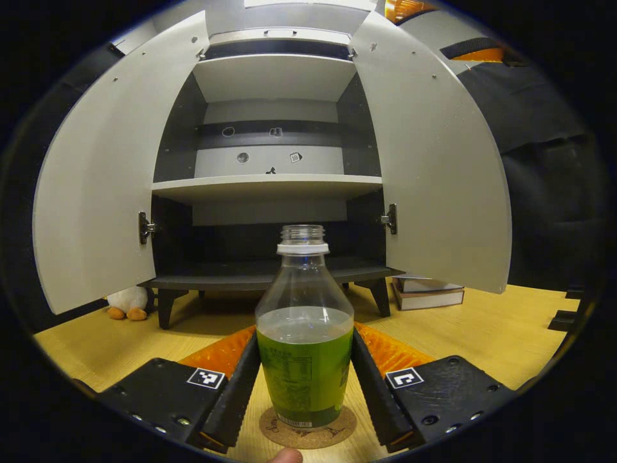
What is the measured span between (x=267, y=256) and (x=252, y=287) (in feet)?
0.88

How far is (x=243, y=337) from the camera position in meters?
0.12

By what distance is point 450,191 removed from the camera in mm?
229

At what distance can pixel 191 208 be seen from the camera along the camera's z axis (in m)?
0.54

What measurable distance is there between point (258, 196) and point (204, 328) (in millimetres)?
373

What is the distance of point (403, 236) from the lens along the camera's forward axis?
1.146ft

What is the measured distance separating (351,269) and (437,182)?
256 millimetres

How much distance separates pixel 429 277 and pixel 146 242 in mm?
471

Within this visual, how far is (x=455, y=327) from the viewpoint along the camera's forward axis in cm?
31.1

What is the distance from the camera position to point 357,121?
1.577ft

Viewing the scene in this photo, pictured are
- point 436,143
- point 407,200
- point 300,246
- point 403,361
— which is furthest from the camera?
point 407,200

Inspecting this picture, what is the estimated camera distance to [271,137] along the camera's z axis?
0.60 meters

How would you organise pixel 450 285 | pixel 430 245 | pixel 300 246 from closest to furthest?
pixel 300 246 < pixel 430 245 < pixel 450 285

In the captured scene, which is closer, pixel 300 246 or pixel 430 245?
pixel 300 246

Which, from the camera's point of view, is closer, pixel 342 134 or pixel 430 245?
pixel 430 245

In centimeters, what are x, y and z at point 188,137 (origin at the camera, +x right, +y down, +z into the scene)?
(-34.6, -31.0, 46.9)

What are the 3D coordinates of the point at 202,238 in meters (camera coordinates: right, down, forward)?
(-0.323, 0.024, 0.578)

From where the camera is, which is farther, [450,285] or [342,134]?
[342,134]

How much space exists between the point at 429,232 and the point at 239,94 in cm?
73.1

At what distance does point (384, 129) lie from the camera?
362 mm

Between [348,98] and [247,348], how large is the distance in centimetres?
69.9

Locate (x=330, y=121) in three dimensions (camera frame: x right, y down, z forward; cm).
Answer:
(7.3, -43.5, 63.2)

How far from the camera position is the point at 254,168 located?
606 mm
